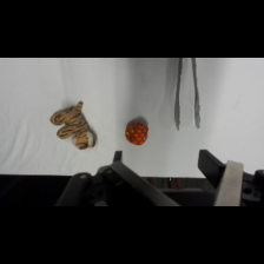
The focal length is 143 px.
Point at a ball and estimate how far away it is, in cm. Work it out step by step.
Pixel: (136, 132)
Edge pixels: (125, 133), (146, 133)
Size in pixels = 146 - 125 = 21 px
Actual size: about 6.0 cm
Depth = focal length * actual size / size in pixels = 143 * 6.0 / 21 = 40.9 cm
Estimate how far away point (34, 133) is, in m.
0.448
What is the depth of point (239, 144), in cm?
44.7
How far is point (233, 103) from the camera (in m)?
0.398
